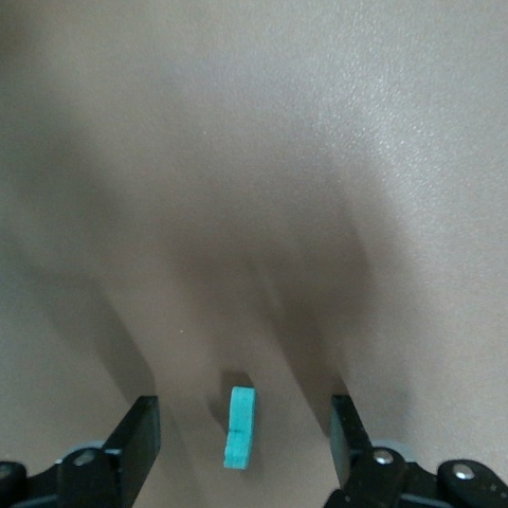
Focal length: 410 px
the small thin teal letter maximum length: 3 centimetres
the small thin teal letter z-depth: 15 centimetres
